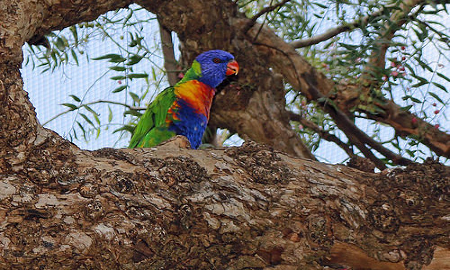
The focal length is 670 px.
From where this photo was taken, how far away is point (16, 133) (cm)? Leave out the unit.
59.5
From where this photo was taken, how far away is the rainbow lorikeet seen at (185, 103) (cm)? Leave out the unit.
94.3
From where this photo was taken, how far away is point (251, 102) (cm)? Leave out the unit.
95.9
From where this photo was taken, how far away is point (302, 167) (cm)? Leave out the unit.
66.8
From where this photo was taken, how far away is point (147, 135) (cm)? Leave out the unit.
91.8
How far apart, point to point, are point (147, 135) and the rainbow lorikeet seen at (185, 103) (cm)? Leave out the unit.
7.2
